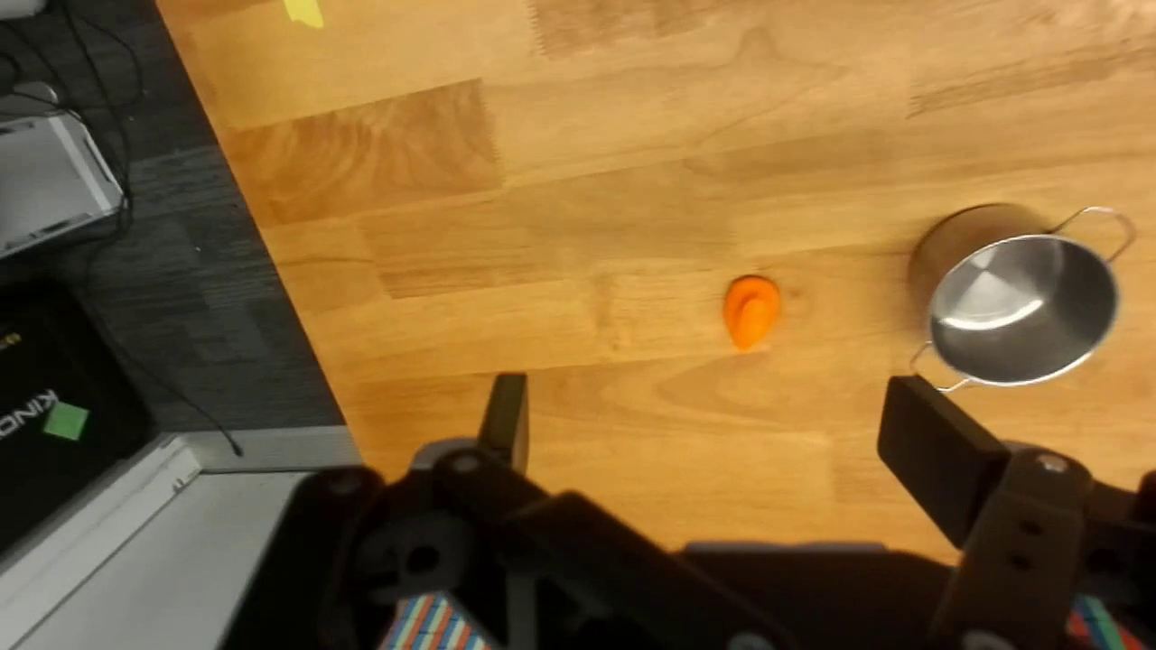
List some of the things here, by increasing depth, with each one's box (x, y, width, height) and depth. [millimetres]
silver metal pot: [909, 204, 227, 188]; 437 mm
orange toy: [723, 275, 57, 75]; 456 mm
black box: [0, 280, 154, 273]; 1697 mm

